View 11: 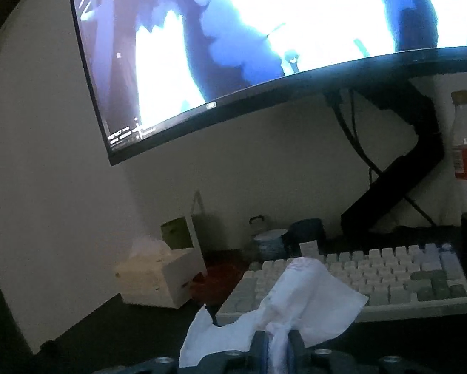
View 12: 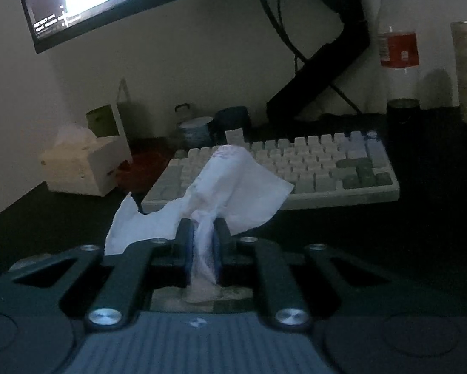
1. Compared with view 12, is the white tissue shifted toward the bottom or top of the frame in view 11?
bottom
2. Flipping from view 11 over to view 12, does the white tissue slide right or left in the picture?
left
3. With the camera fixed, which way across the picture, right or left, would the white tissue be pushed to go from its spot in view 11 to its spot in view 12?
left
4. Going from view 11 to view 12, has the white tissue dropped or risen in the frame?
risen
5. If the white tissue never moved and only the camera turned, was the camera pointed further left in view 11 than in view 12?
yes
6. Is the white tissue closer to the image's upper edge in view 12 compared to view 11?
yes
